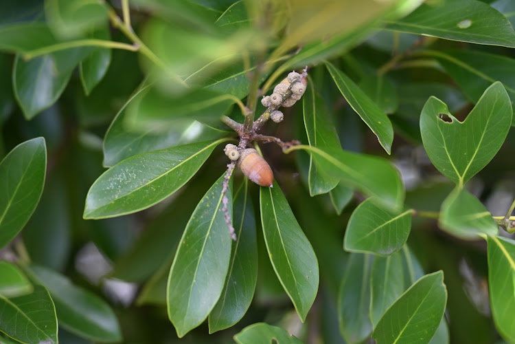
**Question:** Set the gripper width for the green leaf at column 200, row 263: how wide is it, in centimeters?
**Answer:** It measures about 2.6 centimeters.

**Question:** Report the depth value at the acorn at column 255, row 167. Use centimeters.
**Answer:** The camera is 35.4 centimeters from the acorn at column 255, row 167.

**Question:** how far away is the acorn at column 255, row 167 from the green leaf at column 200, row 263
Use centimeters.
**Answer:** 5.5 centimeters

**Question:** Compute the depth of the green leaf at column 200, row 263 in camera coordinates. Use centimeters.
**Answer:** 35.1 centimeters from the camera.

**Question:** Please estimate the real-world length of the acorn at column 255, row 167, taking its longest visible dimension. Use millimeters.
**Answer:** I make the acorn at column 255, row 167 about 23 millimeters.

